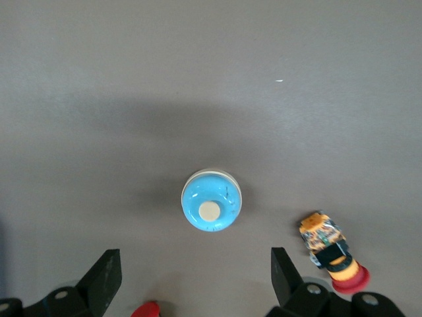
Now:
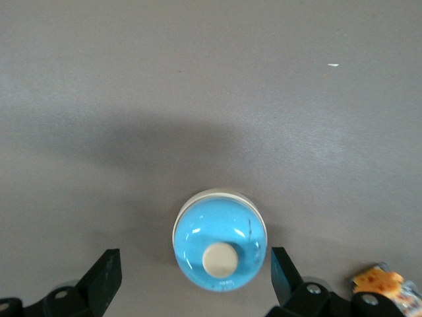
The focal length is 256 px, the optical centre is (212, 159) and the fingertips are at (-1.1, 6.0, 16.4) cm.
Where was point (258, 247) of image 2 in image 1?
[233, 203]
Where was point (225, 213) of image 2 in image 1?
[212, 184]
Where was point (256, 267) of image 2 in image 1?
[233, 216]
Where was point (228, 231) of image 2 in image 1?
[214, 194]
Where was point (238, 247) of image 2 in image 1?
[220, 203]
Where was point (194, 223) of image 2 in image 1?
[194, 191]
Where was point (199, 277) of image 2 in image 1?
[197, 222]
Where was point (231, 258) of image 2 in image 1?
[216, 209]
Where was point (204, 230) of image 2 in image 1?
[199, 195]
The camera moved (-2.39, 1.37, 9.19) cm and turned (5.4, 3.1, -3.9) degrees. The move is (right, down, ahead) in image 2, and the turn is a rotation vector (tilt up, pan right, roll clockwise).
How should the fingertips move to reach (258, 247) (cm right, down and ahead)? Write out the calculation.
In image 1: (233, 203)
Lens distortion: small
Corrected for the turn = (233, 203) rotated by (-5.4, -3.1, 3.9) degrees = (215, 229)
Shift in x = 215 - 258 = -43 px
Pixels from centre = 215 - 212 = 3 px
Depth = (focal length × move right - pixels from centre × move ahead) / shift = (256 × (-2.39) - 3 × 9.19) / (-43) = (-611.84 - 27.57) / (-43) = -639.41 / (-43) = 14.9 cm
Right of the camera = (x - centre x) × depth / focal length = (258 - 212) × 14.9 / 256 = 2.7 cm
Down from the camera = (y - centre y) × depth / focal length = (247 - 159) × 14.9 / 256 = 5.1 cm
From the fingertips = (right, down, depth) - fingertips = (2.7, 5.1, 14.9) - (-1.1, 6.0, 16.4) = (3.8, -0.9, -1.5) cm
If I closed now, would that point be between the fingertips? maybe
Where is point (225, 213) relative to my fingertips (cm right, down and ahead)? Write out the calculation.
In image 1: (212, 184)
Lens distortion: small
Corrected for the turn = (212, 184) rotated by (-5.4, -3.1, 3.9) degrees = (195, 208)
Shift in x = 195 - 225 = -30 px
Pixels from centre = 195 - 212 = -17 px
Depth = (focal length × move right - pixels from centre × move ahead) / shift = (256 × (-2.39) - (-17) × 9.19) / (-30) = (-611.84 - (-156.23)) / (-30) = -455.61 / (-30) = 15.2 cm
Right of the camera = (x - centre x) × depth / focal length = (225 - 212) × 15.2 / 256 = 0.8 cm
Down from the camera = (y - centre y) × depth / focal length = (213 - 159) × 15.2 / 256 = 3.2 cm
From the fingertips = (right, down, depth) - fingertips = (0.8, 3.2, 15.2) - (-1.1, 6.0, 16.4) = (1.9, -2.8, -1.2) cm
If I closed now, would that point be between the fingertips? no
